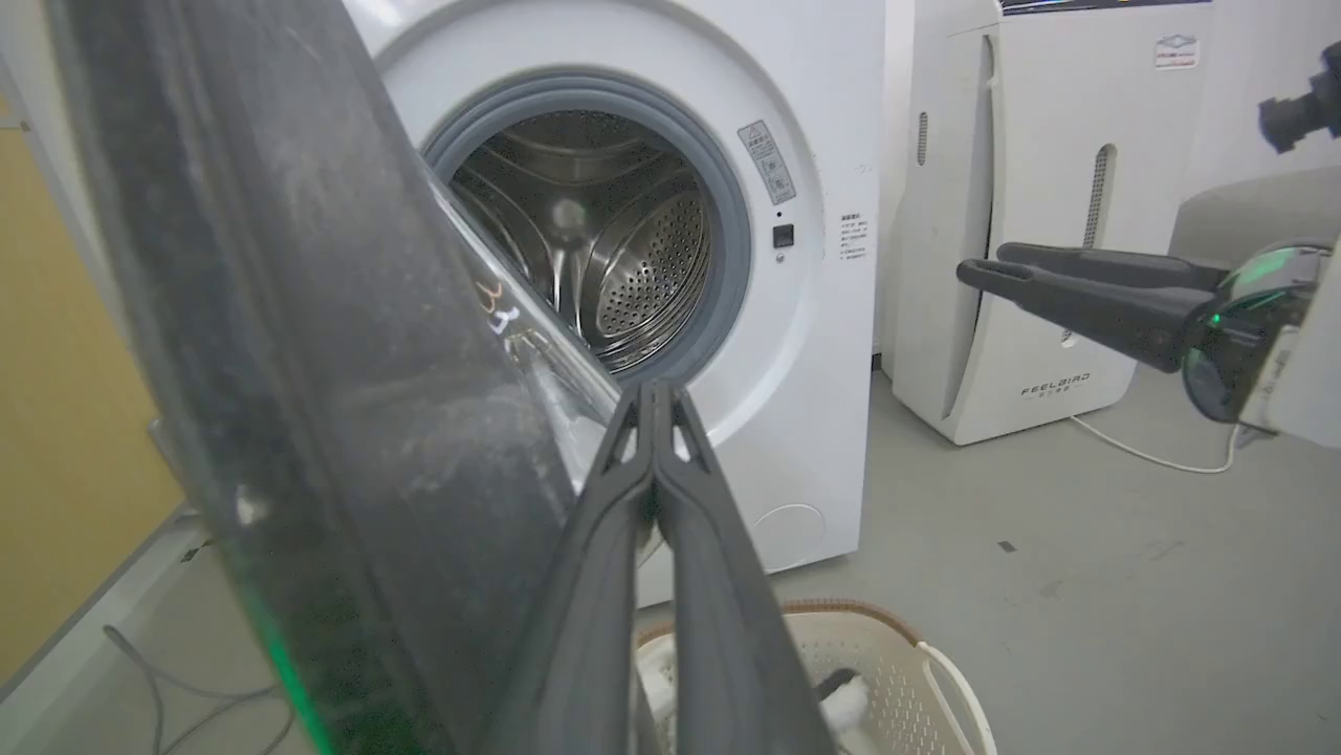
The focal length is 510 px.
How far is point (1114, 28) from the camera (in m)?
0.633
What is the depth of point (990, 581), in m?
0.668
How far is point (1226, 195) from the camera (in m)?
1.070
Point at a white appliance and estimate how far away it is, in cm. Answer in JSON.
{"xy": [1054, 80], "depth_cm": 65.0}
